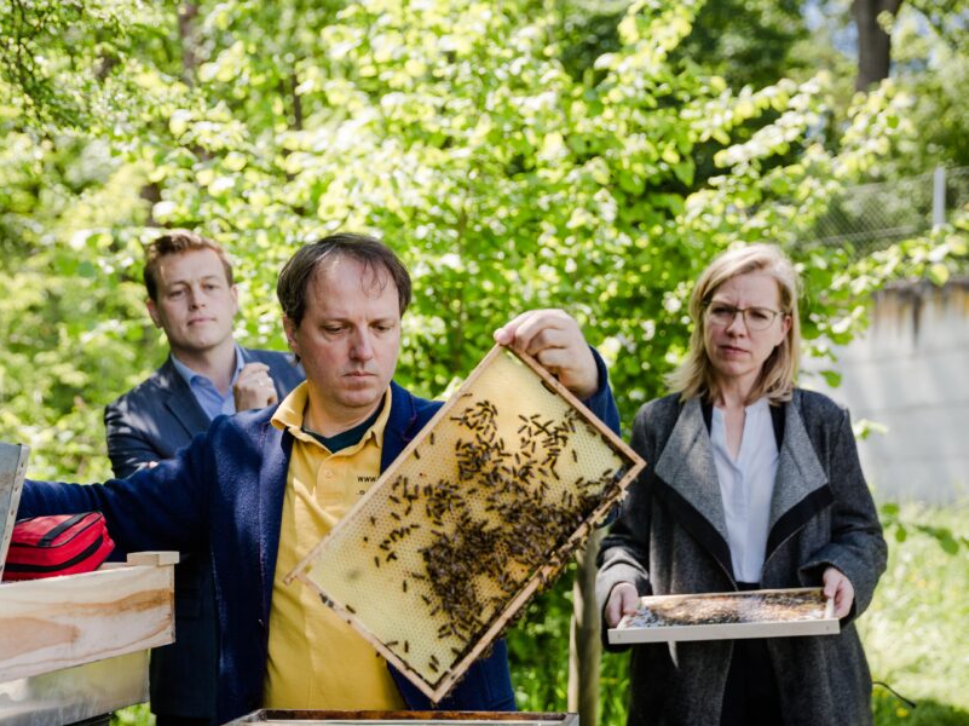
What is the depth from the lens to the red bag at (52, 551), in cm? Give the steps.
Edges: (5, 559), (115, 546)
Real size across the view ≈ 24.0 cm
Apparent size = √((115 − 5)² + (559 − 546)²) = 111 px
Focal length ≈ 1120 px
Distance = focal length × real size / apparent size = 1120 × 24.0 / 111 = 242.2 cm
